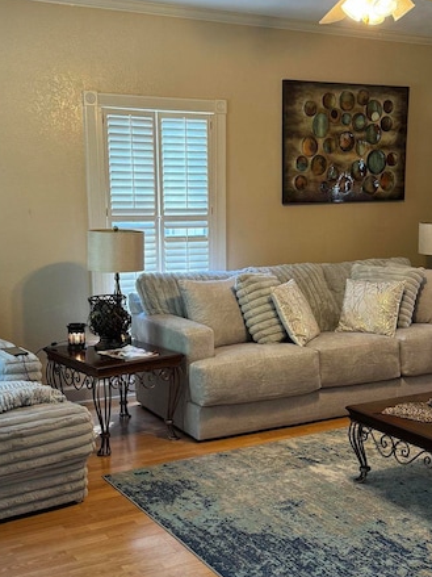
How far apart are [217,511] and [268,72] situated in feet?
11.2

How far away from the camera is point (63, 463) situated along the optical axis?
3.55 m

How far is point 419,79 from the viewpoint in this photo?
6.34 m

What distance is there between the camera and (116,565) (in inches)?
119

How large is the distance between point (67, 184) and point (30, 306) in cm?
83

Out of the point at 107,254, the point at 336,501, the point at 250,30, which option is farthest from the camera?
the point at 250,30

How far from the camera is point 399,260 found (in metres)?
5.96

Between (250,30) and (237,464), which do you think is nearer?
(237,464)

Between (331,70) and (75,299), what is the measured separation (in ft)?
8.67

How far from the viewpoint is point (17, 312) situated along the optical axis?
4.91 metres

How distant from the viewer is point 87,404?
5186 mm

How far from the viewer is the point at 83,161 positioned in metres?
5.03

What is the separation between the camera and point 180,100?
5306mm

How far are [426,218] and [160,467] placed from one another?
364cm

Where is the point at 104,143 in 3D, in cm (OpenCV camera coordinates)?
(-73, -95, 509)

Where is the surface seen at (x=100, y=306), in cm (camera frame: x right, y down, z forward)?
(-70, 12, 464)

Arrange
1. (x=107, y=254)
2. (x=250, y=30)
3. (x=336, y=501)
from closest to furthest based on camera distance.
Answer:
(x=336, y=501) < (x=107, y=254) < (x=250, y=30)

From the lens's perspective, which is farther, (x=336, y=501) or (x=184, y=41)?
(x=184, y=41)

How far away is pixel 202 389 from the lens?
172 inches

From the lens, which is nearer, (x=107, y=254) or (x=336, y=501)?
(x=336, y=501)

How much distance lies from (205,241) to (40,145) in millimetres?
1346

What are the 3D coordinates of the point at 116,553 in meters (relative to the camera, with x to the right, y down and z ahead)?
(-0.42, 1.12, 3.13)

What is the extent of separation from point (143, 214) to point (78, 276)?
629 mm
